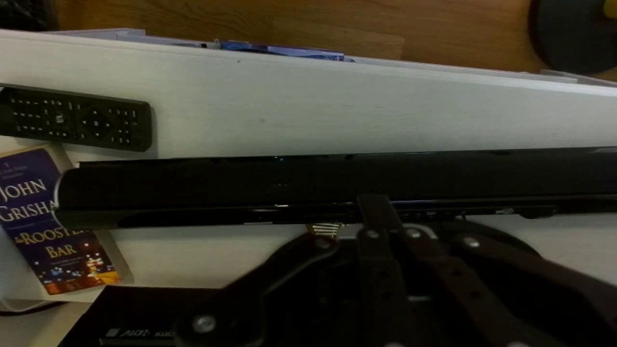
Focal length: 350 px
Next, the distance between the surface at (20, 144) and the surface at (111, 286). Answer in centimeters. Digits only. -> 20.2
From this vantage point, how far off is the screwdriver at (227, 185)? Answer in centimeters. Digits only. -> Screwdriver not visible
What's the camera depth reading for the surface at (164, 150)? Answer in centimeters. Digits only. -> 42.8
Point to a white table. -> (288, 103)
